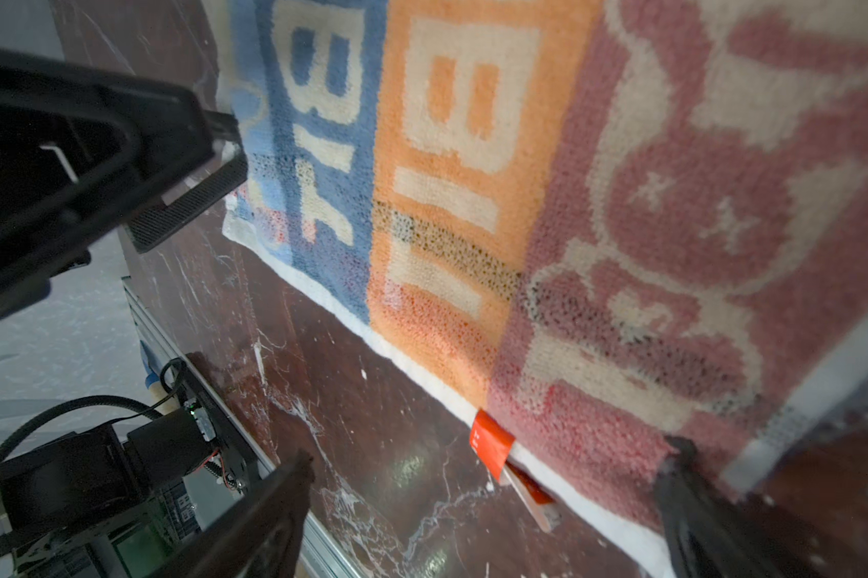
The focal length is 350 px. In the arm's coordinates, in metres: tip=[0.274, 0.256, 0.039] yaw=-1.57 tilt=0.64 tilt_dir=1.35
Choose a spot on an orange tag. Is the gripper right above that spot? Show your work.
Orange tag: pixel (493, 440)
Where the gripper would land: (519, 416)
Gap right in the image ~ -0.009 m
Gap up in the image ~ -0.013 m
Image right, in the arm's axes = (cos(yaw), sin(yaw)) = (cos(-1.57), sin(-1.57)) = (0.001, -1.000)
Image up, in the arm's axes = (-sin(yaw), cos(yaw)) = (1.000, 0.001)
Move = gap right * image right + gap up * image up = -0.009 * (0.001, -1.000) + (-0.013) * (1.000, 0.001) = (-0.013, 0.009) m
Goal = tip + move = (0.274, 0.256) + (-0.013, 0.009) = (0.261, 0.265) m
Distance to move = sqrt((-0.013)**2 + 0.009**2) = 0.016 m
Lined up (within 0.02 m)? 0.016 < 0.02, so yes
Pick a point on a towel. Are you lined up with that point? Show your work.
Towel: pixel (622, 189)
Where the gripper would land: (519, 416)
Gap right in the image ~ 0.023 m
Gap up in the image ~ 0.070 m
Image right, in the arm's axes = (cos(yaw), sin(yaw)) = (cos(-1.57), sin(-1.57)) = (0.001, -1.000)
Image up, in the arm's axes = (-sin(yaw), cos(yaw)) = (1.000, 0.001)
Move = gap right * image right + gap up * image up = 0.023 * (0.001, -1.000) + 0.070 * (1.000, 0.001) = (0.070, -0.023) m
Goal = tip + move = (0.274, 0.256) + (0.070, -0.023) = (0.344, 0.233) m
Distance to move = sqrt(0.070**2 + (-0.023)**2) = 0.074 m
Lined up (within 0.02 m)? 0.074 >= 0.02, so no
